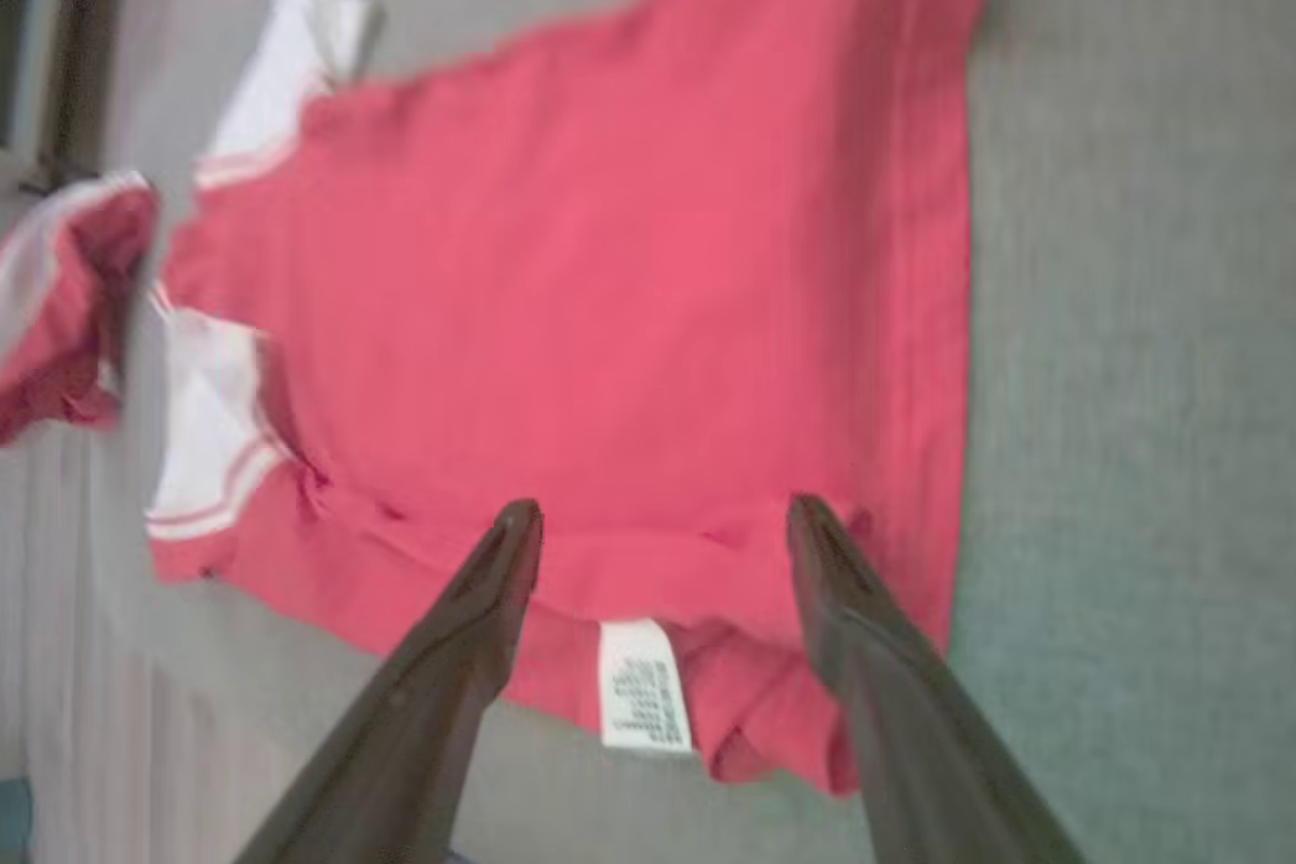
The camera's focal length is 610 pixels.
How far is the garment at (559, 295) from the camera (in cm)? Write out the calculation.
Physical span ≈ 22.9 cm
Endpoints: (540, 708), (573, 20)
Span in pixels = sqrt((573 - 540)^2 + (708 - 20)^2) = 689 px
Distance = focal length * physical span / span in pixels = 610 * 22.9 / 689 = 20.3 cm
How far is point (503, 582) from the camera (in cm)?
8.8
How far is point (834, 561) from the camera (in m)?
0.092
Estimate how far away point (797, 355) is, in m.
0.155
